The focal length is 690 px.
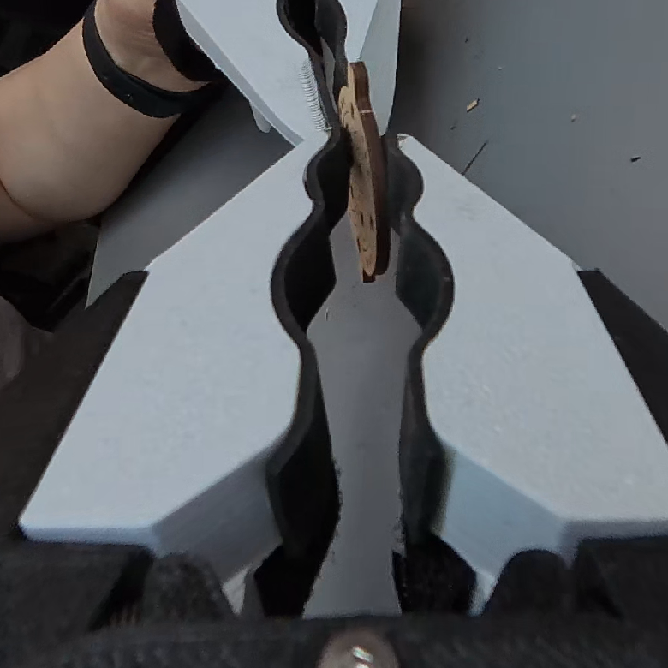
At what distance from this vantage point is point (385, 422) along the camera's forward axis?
191mm

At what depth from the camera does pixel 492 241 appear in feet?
0.323

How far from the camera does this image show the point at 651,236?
144mm

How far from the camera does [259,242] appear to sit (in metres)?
0.100

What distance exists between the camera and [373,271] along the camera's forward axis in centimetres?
15.1

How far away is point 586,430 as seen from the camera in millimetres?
75

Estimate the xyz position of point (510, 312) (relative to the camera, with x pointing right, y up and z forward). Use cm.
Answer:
(2.3, 0.4, 8.8)

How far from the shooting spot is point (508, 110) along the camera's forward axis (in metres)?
0.190

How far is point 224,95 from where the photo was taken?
0.367 m

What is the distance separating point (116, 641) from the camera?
5.9 centimetres
